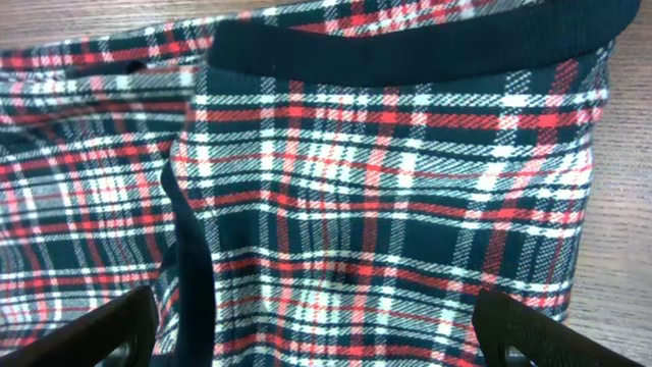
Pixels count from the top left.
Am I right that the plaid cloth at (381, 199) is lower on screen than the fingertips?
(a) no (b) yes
(a) no
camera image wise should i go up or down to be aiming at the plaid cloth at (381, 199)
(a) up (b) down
(a) up
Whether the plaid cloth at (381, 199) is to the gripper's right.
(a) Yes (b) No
(a) Yes
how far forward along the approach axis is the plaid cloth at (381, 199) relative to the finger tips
16mm
